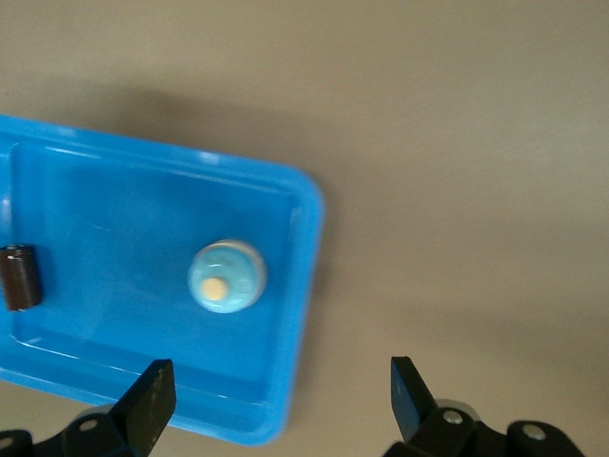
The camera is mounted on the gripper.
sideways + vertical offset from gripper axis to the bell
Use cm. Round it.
left by 5 cm; up by 1 cm
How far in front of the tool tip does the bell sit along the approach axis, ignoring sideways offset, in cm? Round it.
~14 cm
